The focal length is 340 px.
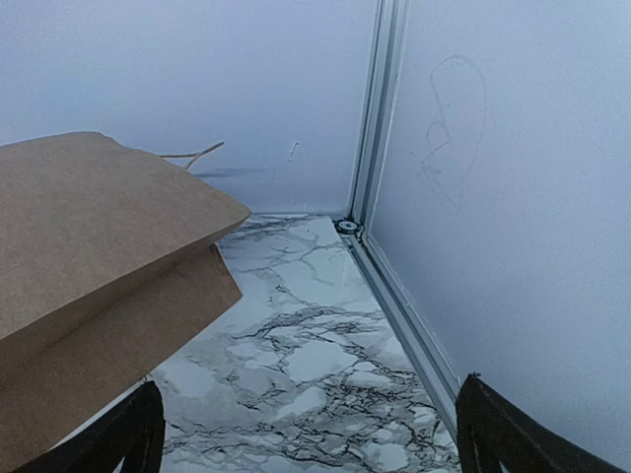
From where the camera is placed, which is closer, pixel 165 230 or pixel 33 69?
pixel 165 230

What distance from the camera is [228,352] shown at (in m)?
0.257

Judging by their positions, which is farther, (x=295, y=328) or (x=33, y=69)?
(x=33, y=69)

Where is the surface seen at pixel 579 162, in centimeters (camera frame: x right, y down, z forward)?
(18.1, -4.8, 17.3)

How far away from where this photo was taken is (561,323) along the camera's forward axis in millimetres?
186

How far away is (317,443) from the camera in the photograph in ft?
0.637

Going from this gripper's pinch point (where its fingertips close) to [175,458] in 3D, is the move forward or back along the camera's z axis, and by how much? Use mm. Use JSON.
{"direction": "forward", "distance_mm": 77}

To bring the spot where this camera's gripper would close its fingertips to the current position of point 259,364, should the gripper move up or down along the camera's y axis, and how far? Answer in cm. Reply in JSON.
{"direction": "down", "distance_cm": 5.0}

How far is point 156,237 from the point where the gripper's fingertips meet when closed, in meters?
0.158

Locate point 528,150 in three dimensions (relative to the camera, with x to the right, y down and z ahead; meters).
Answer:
(0.170, -0.064, 0.219)

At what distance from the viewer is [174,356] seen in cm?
24.5

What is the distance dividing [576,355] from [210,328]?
28.5 cm

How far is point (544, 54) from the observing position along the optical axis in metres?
0.188

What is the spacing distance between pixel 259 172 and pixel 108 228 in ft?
1.002

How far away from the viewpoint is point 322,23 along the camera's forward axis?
0.395 meters

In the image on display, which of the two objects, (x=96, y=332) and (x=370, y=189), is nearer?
(x=96, y=332)

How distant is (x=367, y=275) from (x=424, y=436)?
20.7 centimetres

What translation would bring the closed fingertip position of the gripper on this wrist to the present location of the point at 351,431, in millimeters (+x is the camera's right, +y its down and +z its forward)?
(29, 83, 111)

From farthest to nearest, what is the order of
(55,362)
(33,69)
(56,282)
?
(33,69), (55,362), (56,282)

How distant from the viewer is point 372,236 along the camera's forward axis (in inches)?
20.04

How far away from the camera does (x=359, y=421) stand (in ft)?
0.694

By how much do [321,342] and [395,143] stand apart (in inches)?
11.41

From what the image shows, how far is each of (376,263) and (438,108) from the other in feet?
0.709

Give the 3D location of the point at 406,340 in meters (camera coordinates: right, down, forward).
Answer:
(0.092, 0.099, 0.296)

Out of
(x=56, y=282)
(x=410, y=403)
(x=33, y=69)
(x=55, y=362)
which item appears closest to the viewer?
(x=56, y=282)

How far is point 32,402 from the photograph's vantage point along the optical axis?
0.489ft

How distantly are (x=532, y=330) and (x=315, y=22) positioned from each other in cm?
42.8
